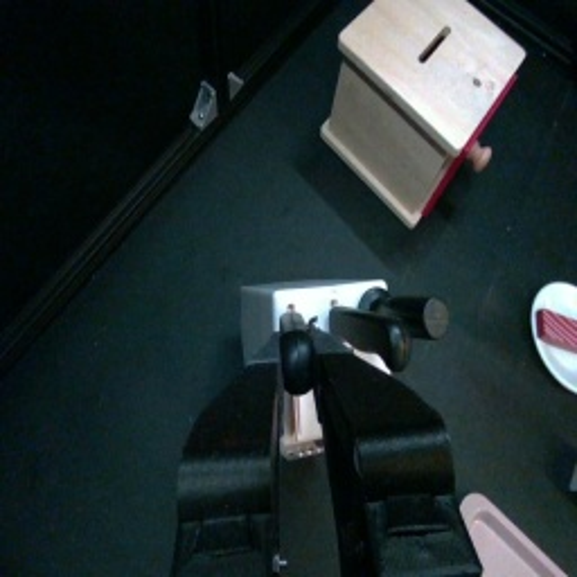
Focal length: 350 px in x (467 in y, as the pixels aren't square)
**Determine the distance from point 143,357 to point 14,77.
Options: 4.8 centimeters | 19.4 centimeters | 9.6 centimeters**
19.4 centimeters

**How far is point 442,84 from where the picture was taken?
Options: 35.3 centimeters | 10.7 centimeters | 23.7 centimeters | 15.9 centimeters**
35.3 centimeters

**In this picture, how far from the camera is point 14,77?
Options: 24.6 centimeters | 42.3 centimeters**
24.6 centimeters

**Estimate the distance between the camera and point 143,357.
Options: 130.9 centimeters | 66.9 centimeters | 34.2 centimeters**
34.2 centimeters

